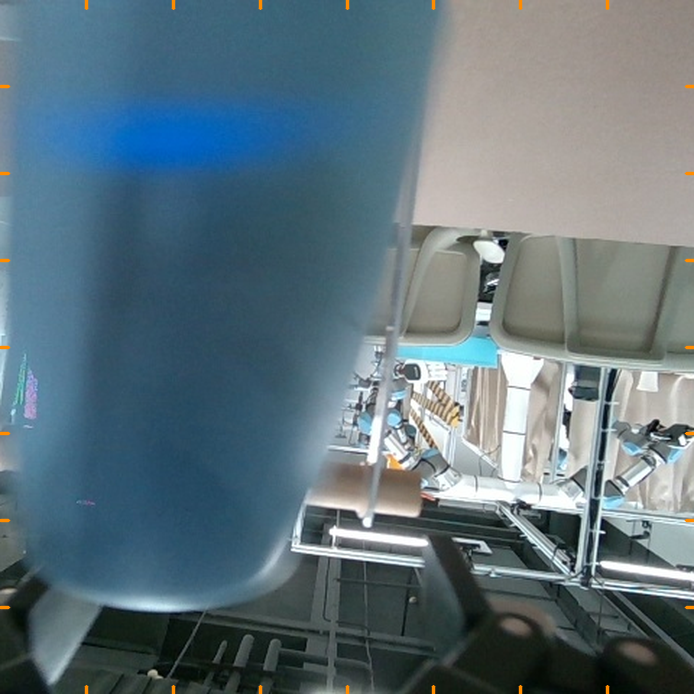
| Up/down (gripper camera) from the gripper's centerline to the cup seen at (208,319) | Up |
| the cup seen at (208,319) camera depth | 3 inches |
